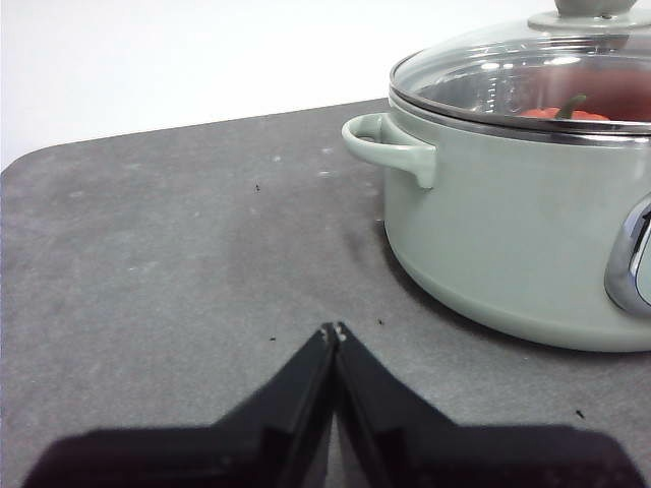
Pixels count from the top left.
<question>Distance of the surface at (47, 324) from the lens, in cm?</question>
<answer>about 34.4 cm</answer>
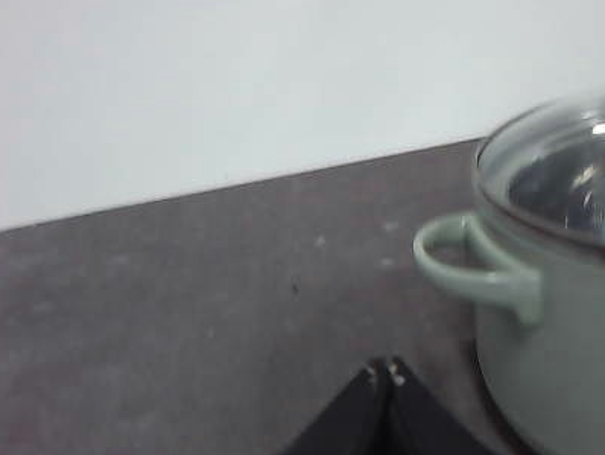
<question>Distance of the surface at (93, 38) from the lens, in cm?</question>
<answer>about 75.5 cm</answer>
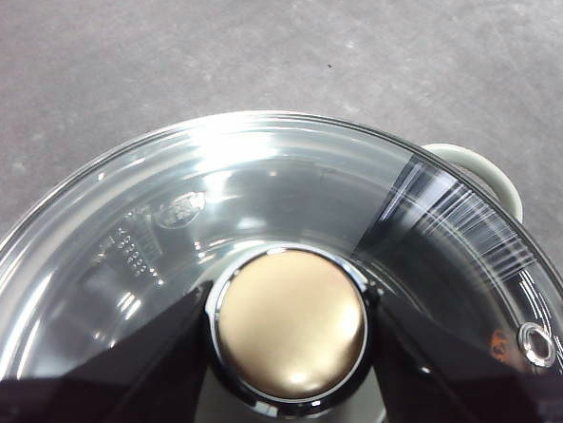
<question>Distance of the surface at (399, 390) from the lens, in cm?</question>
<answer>about 9.6 cm</answer>
